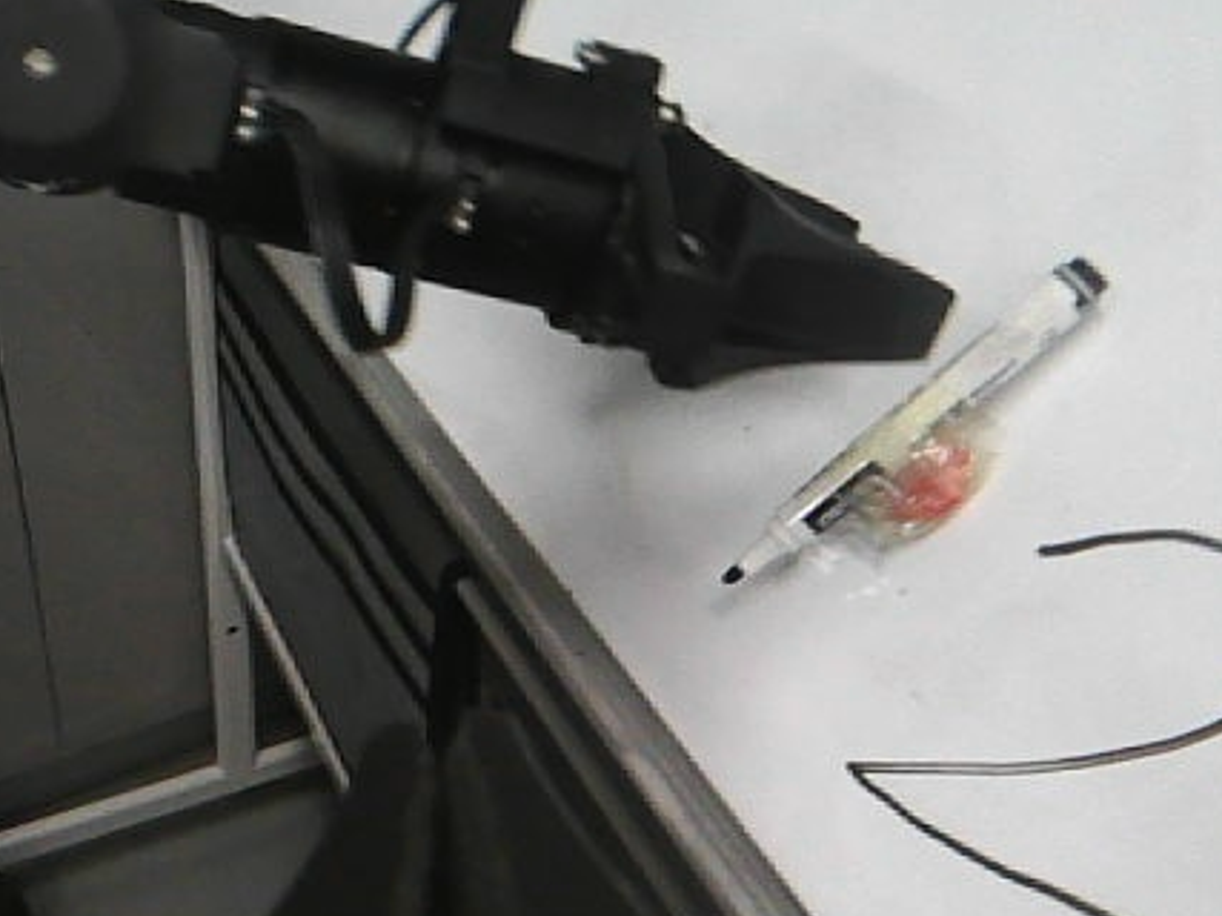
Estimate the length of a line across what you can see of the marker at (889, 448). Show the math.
Actual size ≈ 13.6 cm
Opposite edges: (733, 583), (1098, 270)
Apparent size = √((1098 - 733)² + (583 - 270)²) = 481 px
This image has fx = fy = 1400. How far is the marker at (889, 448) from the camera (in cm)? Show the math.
Depth = focal length × actual size / apparent size = 1400 × 13.6 / 481 = 39.6 cm
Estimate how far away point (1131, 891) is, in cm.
34.5
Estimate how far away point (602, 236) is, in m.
0.33
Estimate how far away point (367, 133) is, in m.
0.32
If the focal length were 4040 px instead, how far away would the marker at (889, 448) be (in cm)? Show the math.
Depth = focal length × actual size / apparent size = 4040 × 13.6 / 481 = 114.2 cm
